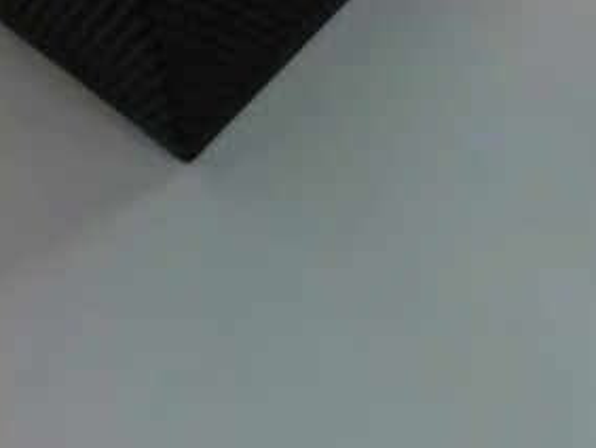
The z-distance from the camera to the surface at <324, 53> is 24 cm.
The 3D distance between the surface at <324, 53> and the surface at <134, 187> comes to 4 cm.
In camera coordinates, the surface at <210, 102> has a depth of 22 cm.
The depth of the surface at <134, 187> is 23 cm.
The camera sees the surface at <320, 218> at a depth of 23 cm.
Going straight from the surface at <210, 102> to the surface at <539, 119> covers 6 cm.
